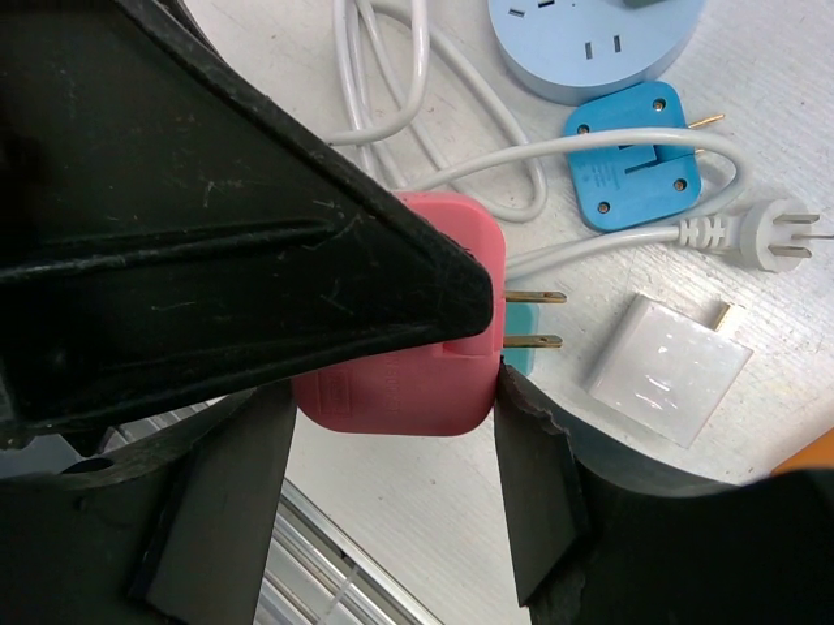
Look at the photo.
| farther from viewpoint the teal power strip @ (523,315) vs the pink plug adapter @ (433,389) | the teal power strip |
| object width the white adapter @ (667,370) | 55 millimeters |
| measured distance the pink plug adapter @ (433,389) to the white adapter @ (667,370) | 155 millimeters |
